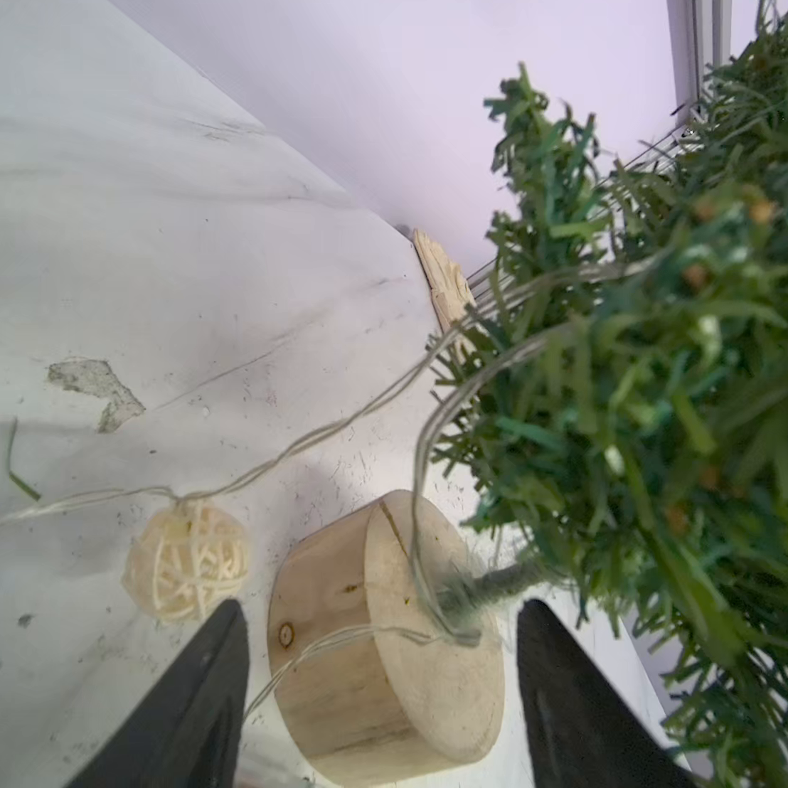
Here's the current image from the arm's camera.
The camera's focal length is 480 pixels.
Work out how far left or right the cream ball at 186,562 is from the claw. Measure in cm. left by 5.3 centimeters
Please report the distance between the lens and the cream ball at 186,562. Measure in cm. 12.3 centimeters
